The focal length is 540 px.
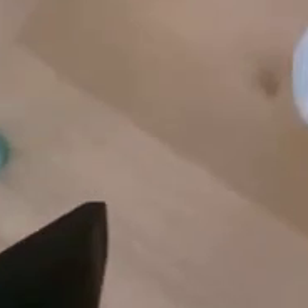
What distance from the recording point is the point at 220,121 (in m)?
0.251

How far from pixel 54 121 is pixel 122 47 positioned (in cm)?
5.4

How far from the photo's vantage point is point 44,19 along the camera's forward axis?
278 millimetres

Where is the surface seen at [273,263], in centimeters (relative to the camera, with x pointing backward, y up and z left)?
(-25.2, -5.1, -5.7)

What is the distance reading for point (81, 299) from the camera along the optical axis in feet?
0.296

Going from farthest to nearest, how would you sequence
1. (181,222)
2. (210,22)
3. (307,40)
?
1. (181,222)
2. (210,22)
3. (307,40)

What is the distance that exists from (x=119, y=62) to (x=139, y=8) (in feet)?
0.091

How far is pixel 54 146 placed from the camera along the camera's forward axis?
287mm

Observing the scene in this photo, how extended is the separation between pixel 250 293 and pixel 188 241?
0.038 m

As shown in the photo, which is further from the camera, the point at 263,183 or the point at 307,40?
the point at 263,183

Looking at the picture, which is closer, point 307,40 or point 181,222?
point 307,40

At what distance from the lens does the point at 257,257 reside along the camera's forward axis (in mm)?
254

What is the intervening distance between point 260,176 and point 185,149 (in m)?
0.038

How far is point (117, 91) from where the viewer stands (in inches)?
10.57

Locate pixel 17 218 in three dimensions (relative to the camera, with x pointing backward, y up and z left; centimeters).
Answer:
(-30.2, -3.4, 7.2)

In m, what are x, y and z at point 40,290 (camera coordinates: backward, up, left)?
(-0.074, -0.018, 0.015)

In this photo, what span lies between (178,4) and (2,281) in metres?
0.200

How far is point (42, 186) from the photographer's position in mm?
293

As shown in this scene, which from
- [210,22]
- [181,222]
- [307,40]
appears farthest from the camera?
[181,222]

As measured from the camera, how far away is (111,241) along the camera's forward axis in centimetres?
28.2

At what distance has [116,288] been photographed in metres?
0.285

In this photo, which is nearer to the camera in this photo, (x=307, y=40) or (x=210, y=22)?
(x=307, y=40)
